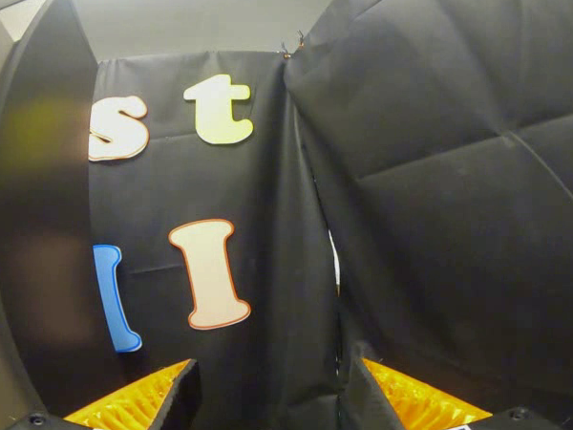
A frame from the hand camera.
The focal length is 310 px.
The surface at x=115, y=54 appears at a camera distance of 75.9 cm.
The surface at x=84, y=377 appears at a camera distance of 31.7 cm.
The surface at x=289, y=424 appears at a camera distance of 71.4 cm.
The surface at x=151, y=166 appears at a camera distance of 72.6 cm.
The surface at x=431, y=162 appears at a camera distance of 42.6 cm.
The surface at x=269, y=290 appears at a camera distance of 79.7 cm.
